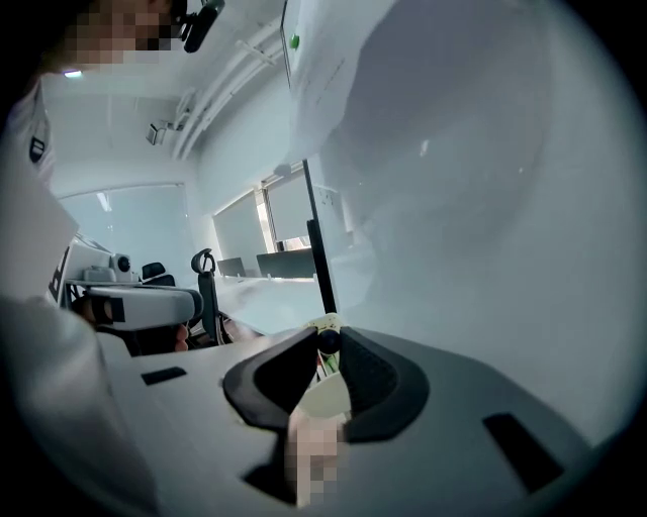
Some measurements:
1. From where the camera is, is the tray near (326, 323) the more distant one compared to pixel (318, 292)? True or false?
False
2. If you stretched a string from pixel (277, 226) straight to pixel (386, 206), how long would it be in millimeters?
~1600 millimetres
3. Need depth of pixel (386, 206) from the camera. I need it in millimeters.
~97 millimetres
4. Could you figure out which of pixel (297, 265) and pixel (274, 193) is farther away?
Pixel (274, 193)
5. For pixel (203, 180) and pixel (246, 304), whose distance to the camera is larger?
Pixel (203, 180)
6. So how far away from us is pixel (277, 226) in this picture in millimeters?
~1570 millimetres
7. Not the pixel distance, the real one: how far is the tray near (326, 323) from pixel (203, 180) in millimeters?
~2782 millimetres
